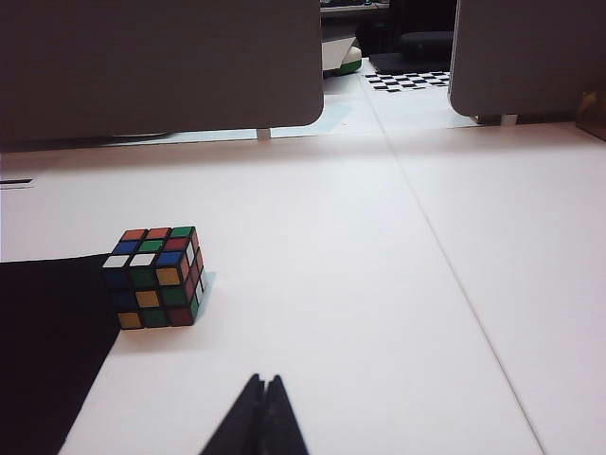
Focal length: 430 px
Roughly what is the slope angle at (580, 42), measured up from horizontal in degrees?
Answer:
~87°.
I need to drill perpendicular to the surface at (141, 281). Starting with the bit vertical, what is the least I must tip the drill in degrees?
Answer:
~90°.
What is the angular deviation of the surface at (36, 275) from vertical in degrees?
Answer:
~90°.
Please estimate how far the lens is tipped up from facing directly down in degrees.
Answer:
~60°.
